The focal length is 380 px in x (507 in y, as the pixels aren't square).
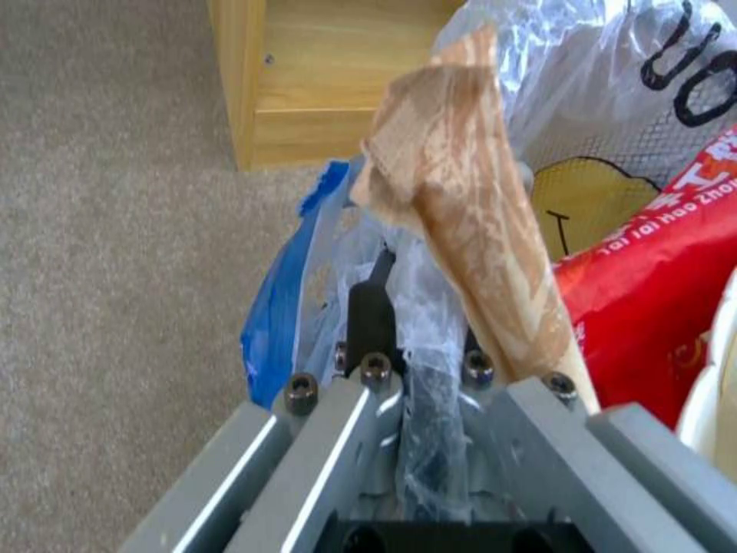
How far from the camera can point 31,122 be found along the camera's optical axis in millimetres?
460

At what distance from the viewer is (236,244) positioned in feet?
1.623

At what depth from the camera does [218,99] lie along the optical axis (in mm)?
564

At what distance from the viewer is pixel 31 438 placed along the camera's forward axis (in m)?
0.356

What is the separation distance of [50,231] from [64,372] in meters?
0.131

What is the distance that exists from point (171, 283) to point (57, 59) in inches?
11.56

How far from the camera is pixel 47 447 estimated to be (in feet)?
1.174

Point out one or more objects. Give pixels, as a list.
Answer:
- wooden stick (468,222)

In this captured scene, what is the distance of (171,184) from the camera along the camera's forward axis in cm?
49.3

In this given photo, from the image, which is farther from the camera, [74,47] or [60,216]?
[74,47]

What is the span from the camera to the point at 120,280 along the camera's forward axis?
431 millimetres

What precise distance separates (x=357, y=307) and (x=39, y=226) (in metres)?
0.480

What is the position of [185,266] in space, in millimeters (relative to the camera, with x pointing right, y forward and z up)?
(-225, 462, 11)

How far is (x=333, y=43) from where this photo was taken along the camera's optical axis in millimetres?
563

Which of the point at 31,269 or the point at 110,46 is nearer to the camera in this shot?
the point at 31,269

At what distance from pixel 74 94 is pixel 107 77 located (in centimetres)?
4.5

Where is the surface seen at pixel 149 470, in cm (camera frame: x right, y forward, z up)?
(-22.2, 37.8, -14.7)

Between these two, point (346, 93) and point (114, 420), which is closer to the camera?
point (114, 420)
